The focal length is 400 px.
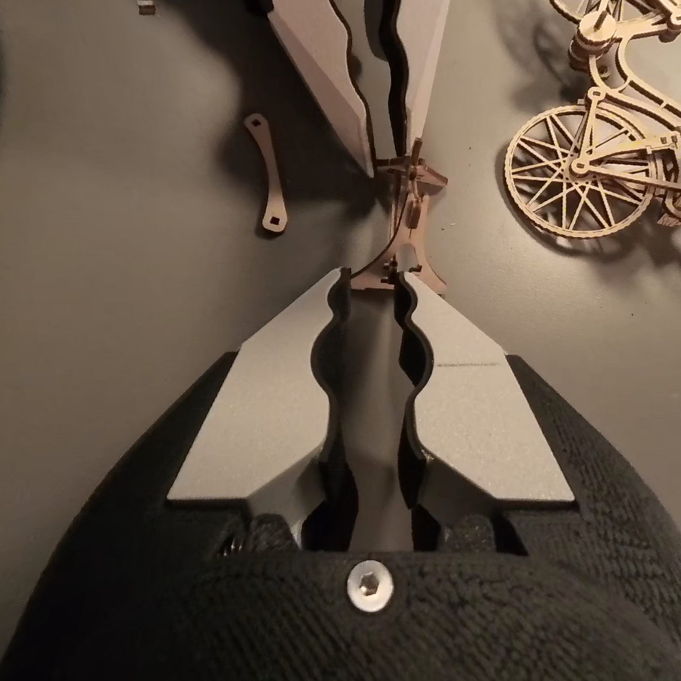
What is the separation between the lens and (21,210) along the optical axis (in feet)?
0.50

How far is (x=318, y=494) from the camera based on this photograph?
76 mm

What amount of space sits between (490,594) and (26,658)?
5.7 cm

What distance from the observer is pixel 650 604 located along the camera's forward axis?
51mm

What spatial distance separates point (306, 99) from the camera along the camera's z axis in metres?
0.17

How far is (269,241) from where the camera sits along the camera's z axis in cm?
15.7

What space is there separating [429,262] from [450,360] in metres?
0.08

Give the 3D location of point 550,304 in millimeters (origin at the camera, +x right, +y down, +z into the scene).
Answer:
(91, -16, 162)

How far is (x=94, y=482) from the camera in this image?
0.13 metres

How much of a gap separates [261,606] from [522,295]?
0.15m

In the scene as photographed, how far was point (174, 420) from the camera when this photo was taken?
8.3 centimetres

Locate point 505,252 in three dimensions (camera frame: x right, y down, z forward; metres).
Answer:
(0.074, -0.040, 0.165)

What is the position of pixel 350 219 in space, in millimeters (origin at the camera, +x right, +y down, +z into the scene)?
(5, -52, 163)

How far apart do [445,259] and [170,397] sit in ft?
0.38

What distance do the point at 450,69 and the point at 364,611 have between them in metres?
0.23

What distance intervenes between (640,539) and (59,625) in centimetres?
8.0

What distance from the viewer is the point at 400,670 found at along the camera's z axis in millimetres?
46

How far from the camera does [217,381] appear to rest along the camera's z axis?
91mm
